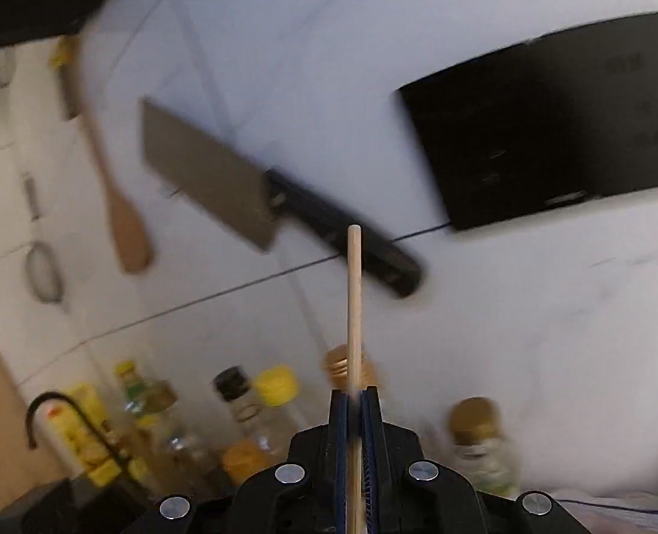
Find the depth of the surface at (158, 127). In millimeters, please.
297 millimeters
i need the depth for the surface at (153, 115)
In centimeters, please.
29.2 centimeters
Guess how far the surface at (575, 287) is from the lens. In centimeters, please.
18.0 centimeters
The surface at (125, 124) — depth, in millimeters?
353 millimeters
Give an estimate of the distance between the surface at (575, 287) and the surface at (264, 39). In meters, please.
0.262 meters
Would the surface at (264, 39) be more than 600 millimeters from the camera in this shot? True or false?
False
